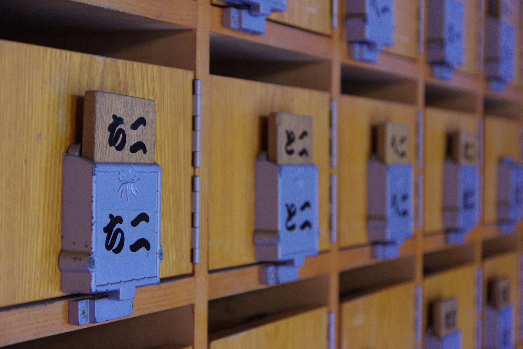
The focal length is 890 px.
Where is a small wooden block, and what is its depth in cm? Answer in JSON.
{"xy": [118, 128], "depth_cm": 70.7}
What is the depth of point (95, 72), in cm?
71.9
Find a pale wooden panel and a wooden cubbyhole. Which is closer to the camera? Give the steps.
Pale wooden panel: pixel (241, 157), depth ≈ 84.4 cm
Wooden cubbyhole: pixel (264, 306), depth ≈ 97.5 cm
Comparison: 84.4 < 97.5
Closer: pale wooden panel
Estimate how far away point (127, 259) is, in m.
0.709
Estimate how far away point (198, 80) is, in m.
0.793
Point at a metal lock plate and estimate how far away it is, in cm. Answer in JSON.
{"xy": [110, 226], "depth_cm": 69.7}
